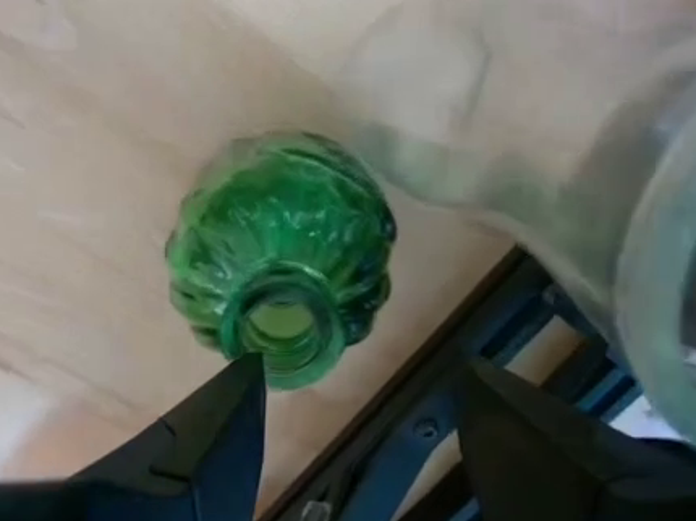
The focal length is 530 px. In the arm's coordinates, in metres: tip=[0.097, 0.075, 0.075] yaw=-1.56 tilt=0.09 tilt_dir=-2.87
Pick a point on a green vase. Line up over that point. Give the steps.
Green vase: pixel (282, 238)
Going straight down, the gripper lands at: (359, 318)
Gap right in the image ≈ -0.019 m
Gap up in the image ≈ 0.021 m
Image right, in the arm's axes = (cos(yaw), sin(yaw)) = (cos(-1.56), sin(-1.56)) = (0.011, -1.000)
Image up, in the arm's axes = (-sin(yaw), cos(yaw)) = (1.000, 0.011)
Move = gap right · image right + gap up · image up = -0.019 · (0.011, -1.000) + 0.021 · (1.000, 0.011) = (0.021, 0.019) m
Goal = tip + move = (0.097, 0.075) + (0.021, 0.019) = (0.118, 0.094) m
Length of the move = √(0.021² + 0.019²) = 0.028 m
Lined up already (within 0.02 m)? 0.028 ≥ 0.02, so no
